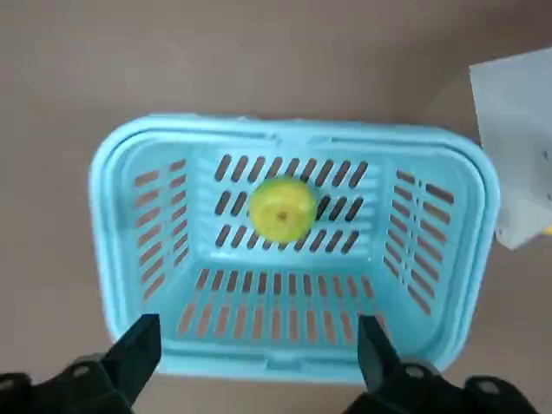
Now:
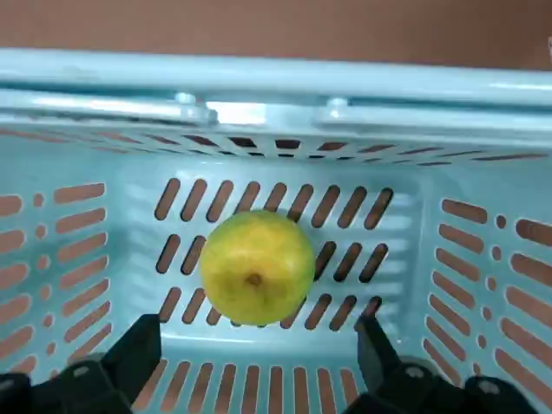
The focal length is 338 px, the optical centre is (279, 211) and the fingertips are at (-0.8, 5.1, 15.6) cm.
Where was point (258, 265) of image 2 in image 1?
[284, 208]
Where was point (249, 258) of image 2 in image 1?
[279, 204]
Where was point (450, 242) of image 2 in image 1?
[398, 196]
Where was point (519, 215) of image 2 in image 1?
[426, 181]
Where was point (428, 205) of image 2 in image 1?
[389, 172]
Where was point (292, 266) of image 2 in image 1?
[303, 209]
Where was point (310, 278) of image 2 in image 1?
[313, 218]
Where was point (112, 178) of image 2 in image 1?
[190, 155]
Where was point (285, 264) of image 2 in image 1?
[300, 208]
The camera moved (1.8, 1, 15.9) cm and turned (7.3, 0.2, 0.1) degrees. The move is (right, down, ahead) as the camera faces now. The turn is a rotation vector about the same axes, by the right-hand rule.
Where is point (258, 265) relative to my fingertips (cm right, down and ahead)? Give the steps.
Same point in image 1: (284, 208)
Lens distortion: small
Corrected for the turn = (284, 208) rotated by (-7.3, -0.2, -0.1) degrees = (283, 251)
Disparity in x = 283 − 258 = 25 px
Pixels from centre = 283 − 279 = 4 px
Depth = (focal length × move right − pixels from centre × move ahead) / disparity = (338 × 1.8 − 4 × 15.9) / 25 = (608.4 − 63.6) / 25 = 544.8 / 25 = 21.8 cm
Right of the camera = (x − centre x) × depth / focal length = (258 − 279) × 21.8 / 338 = -1.4 cm
Down from the camera = (y − centre y) × depth / focal length = (265 − 211) × 21.8 / 338 = 3.5 cm
Offset = (right, down, depth) − fingertips = (-1.4, 3.5, 21.8) − (-0.8, 5.1, 15.6) = (-0.6, -1.6, 6.2) cm
Between the fingers? no
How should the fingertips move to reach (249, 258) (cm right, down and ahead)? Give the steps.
Same point in image 1: (279, 204)
Lens distortion: small
Corrected for the turn = (279, 204) rotated by (-7.3, -0.2, -0.1) degrees = (278, 247)
Disparity in x = 278 − 249 = 29 px
Pixels from centre = 278 − 279 = -1 px
Depth = (focal length × move right − pixels from centre × move ahead) / disparity = (338 × 1.8 − (-1) × 15.9) / 29 = (608.4 − (-15.9)) / 29 = 624.3 / 29 = 21.5 cm
Right of the camera = (x − centre x) × depth / focal length = (249 − 279) × 21.5 / 338 = -1.9 cm
Down from the camera = (y − centre y) × depth / focal length = (258 − 211) × 21.5 / 338 = 3.0 cm
Offset = (right, down, depth) − fingertips = (-1.9, 3.0, 21.5) − (-0.8, 5.1, 15.6) = (-1.1, -2.1, 5.9) cm
Between the fingers? no
